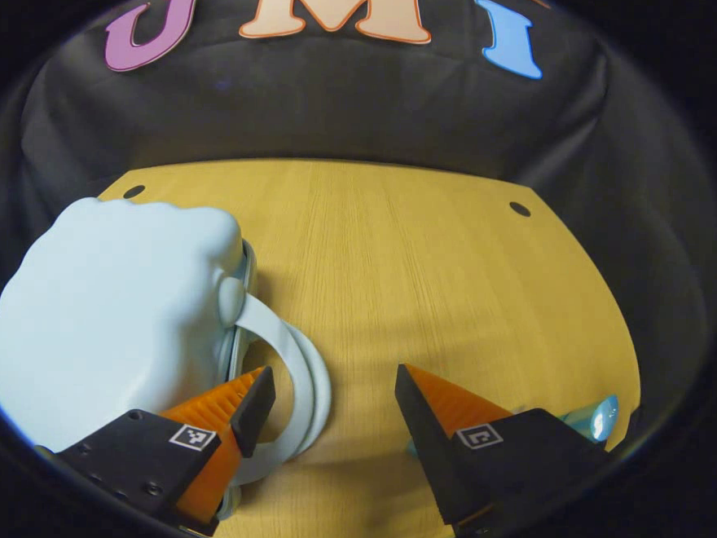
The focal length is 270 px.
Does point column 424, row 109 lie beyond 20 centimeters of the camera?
Yes.
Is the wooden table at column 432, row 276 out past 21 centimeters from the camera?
Yes.
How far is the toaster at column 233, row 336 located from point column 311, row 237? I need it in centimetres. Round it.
Toaster not visible.
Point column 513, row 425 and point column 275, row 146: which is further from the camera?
Point column 275, row 146.
